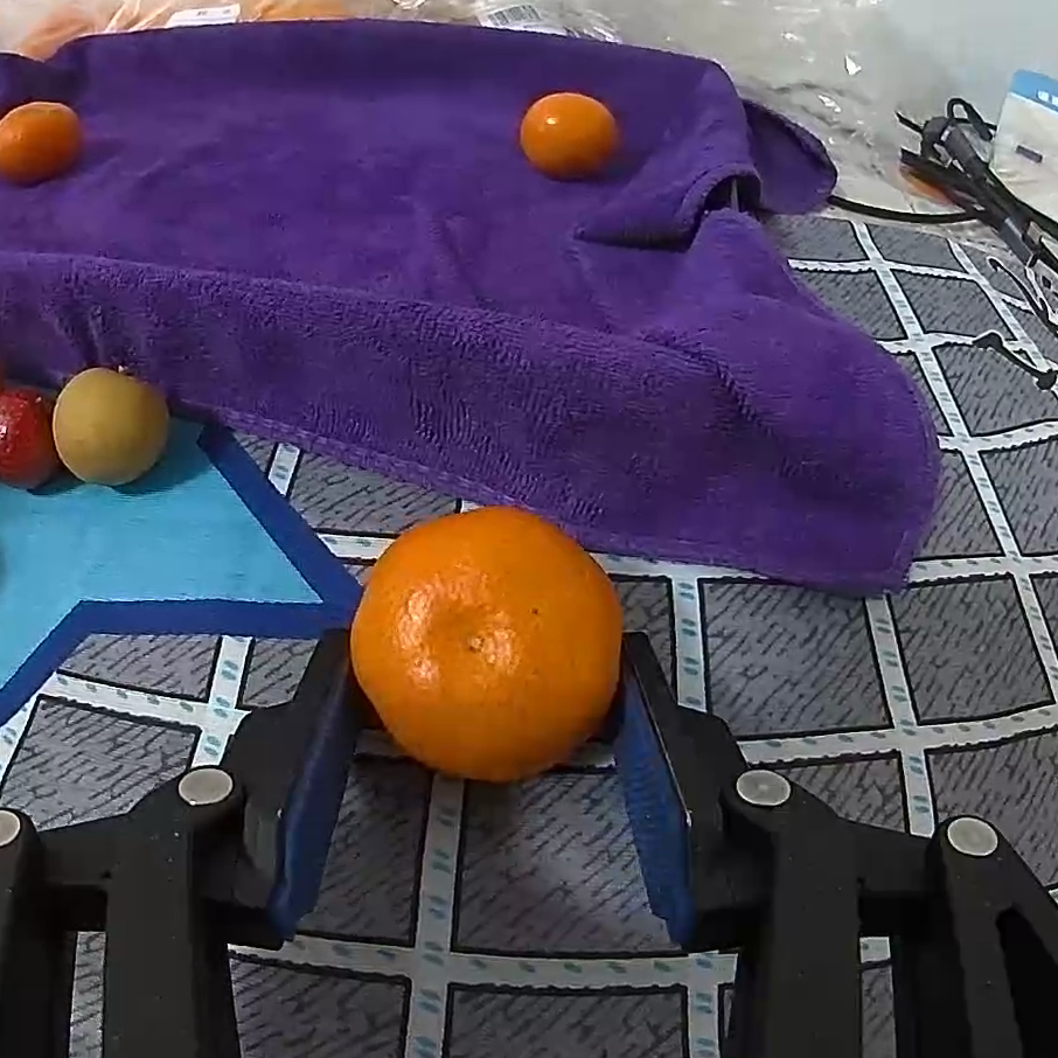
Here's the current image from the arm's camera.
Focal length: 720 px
Next: the large orange at pixel (487, 640) or the purple towel at pixel (356, 258), which is closer to the camera?
large orange
2 centimeters: is the large orange at pixel (487, 640) wider than that?
yes
